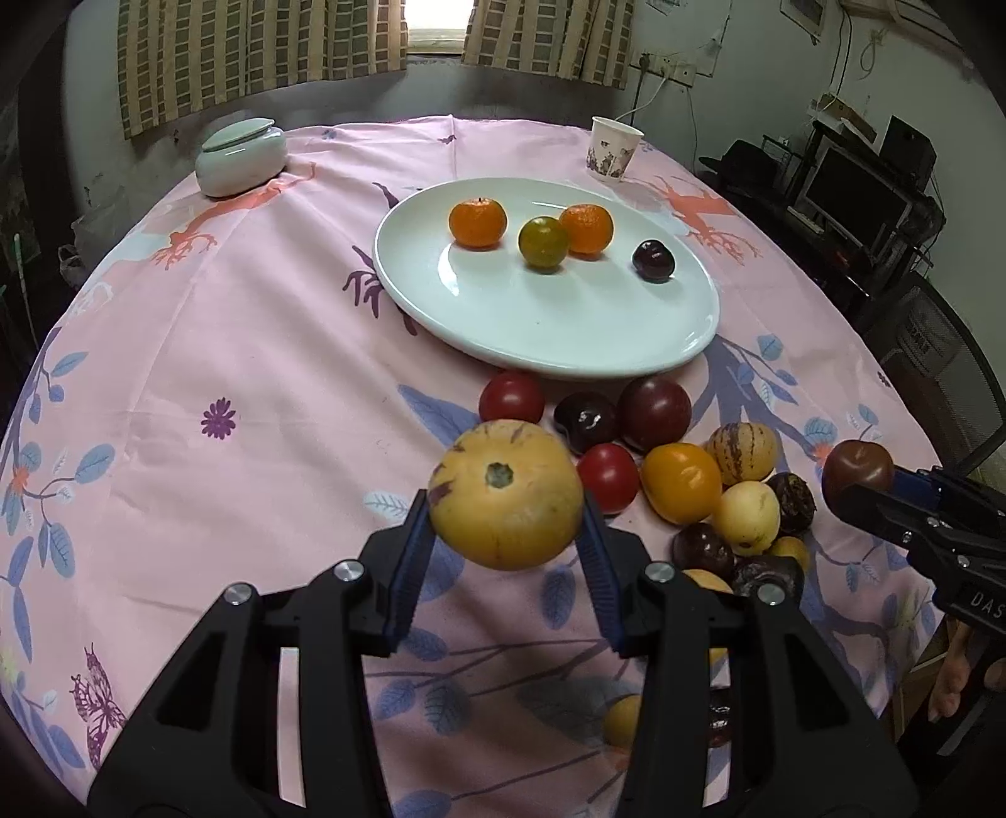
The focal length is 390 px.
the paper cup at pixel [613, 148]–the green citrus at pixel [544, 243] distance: 28.7 centimetres
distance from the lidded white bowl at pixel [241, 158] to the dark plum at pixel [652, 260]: 48.9 centimetres
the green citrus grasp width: 3.7 centimetres
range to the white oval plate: 23.6 centimetres
